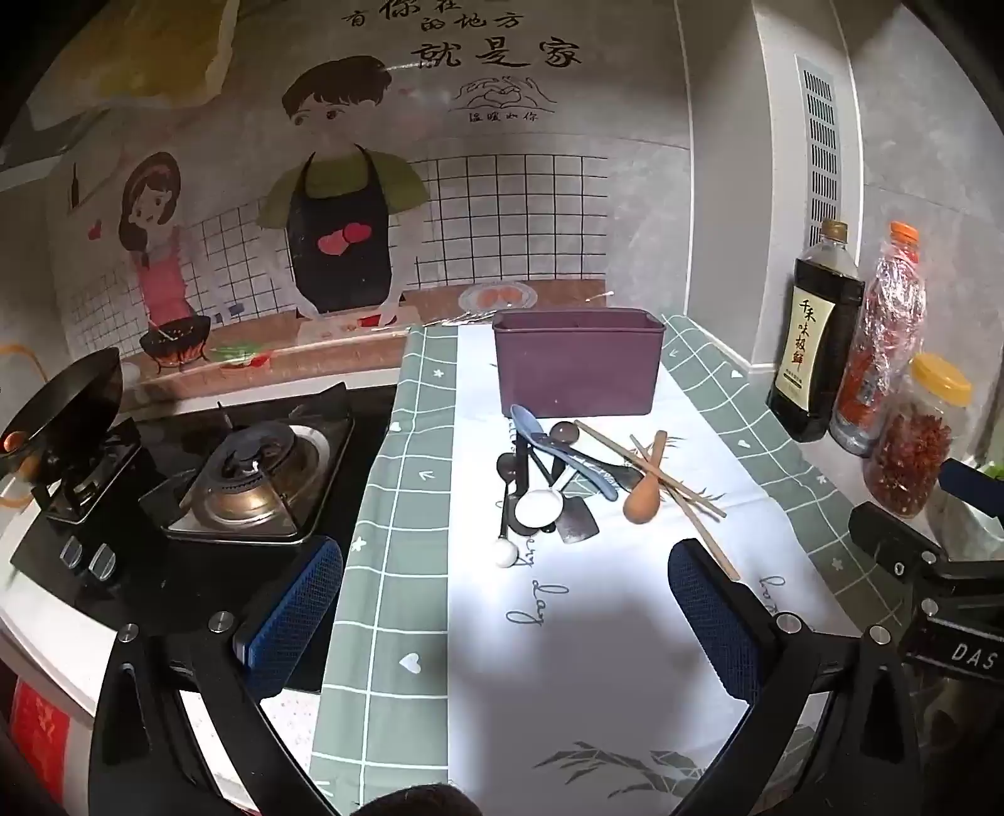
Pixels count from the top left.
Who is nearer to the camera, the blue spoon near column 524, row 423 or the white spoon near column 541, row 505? The white spoon
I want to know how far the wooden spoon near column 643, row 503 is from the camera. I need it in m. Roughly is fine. 0.31 m
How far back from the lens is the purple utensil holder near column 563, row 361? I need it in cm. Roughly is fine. 40 cm
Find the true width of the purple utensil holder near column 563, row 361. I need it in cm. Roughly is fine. 18 cm
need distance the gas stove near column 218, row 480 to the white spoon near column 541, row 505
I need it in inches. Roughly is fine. 13 in
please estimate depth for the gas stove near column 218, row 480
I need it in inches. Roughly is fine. 12 in
